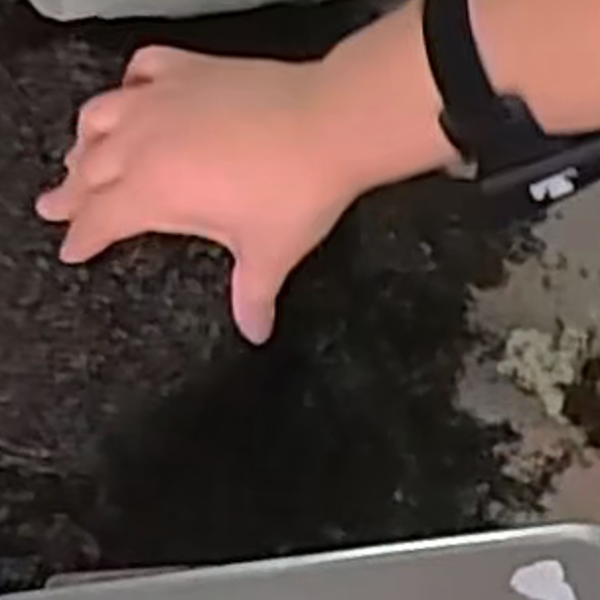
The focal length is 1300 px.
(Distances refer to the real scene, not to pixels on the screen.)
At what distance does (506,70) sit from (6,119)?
0.29 meters

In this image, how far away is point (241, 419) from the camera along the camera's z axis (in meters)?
0.66

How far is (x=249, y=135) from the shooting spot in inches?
20.57

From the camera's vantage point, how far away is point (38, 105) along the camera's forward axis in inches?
25.47

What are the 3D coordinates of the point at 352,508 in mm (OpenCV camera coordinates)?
(26, 103, 648)

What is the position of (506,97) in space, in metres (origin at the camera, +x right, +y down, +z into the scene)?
(0.075, -0.074, 0.471)

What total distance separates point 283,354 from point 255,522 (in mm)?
87

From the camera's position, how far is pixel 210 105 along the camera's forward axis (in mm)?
541

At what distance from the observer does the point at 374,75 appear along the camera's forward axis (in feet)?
1.62

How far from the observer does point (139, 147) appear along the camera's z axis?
1.816 feet

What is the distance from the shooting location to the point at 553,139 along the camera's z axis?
0.49m

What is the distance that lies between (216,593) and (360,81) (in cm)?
19.8

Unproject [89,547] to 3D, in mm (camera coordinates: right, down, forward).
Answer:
(-104, 122, 648)

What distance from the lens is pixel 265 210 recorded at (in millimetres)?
555

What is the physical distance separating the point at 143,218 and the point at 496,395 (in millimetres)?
223

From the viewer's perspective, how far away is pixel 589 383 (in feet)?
2.22
